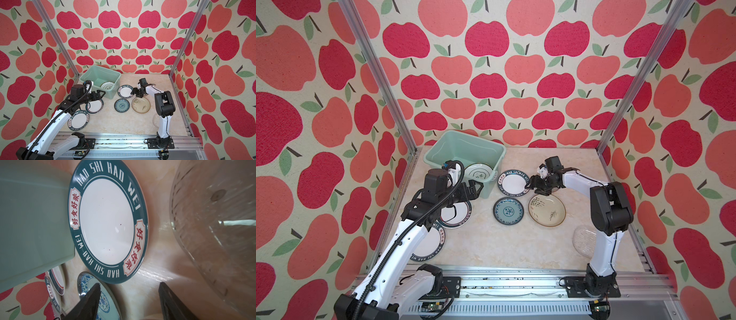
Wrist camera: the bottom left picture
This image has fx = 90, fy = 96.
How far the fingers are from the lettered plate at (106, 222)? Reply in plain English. Distance from the fingertips to the lettered plate at (106, 222): 9.8 cm.
